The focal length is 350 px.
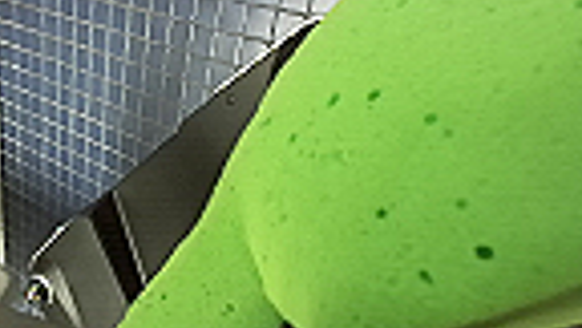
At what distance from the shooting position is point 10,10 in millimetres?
814

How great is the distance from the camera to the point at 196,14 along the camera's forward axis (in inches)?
24.69

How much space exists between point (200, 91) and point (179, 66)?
0.063m

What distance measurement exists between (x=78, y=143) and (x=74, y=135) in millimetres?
22

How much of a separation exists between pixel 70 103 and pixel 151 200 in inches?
20.79

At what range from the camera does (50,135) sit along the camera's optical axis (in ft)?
2.816

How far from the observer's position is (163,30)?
2.167 feet

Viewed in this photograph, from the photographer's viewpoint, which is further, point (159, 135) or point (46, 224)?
point (46, 224)

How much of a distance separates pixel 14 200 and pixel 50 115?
36.4 cm

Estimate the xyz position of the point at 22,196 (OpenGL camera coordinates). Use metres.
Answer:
(-0.793, -0.095, -0.972)

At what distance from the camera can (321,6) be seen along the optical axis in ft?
1.773

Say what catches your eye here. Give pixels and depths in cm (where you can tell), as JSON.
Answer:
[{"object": "blue tiled floor", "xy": [82, 83], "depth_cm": 77.3}, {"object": "sponge", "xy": [418, 164]}]

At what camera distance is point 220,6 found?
1.987ft

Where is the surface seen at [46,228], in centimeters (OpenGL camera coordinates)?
(-70.9, -18.8, -96.0)

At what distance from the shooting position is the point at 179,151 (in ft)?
1.235

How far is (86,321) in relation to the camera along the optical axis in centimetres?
49.1

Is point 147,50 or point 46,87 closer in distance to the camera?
point 147,50

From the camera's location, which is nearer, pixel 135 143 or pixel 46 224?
pixel 135 143
